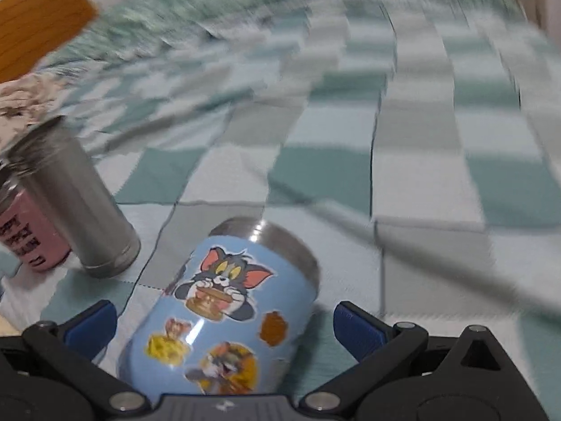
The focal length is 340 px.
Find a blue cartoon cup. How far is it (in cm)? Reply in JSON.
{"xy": [224, 330], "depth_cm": 14.3}
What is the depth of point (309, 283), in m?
0.174
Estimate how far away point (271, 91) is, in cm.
46.4
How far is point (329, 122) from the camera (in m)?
0.374
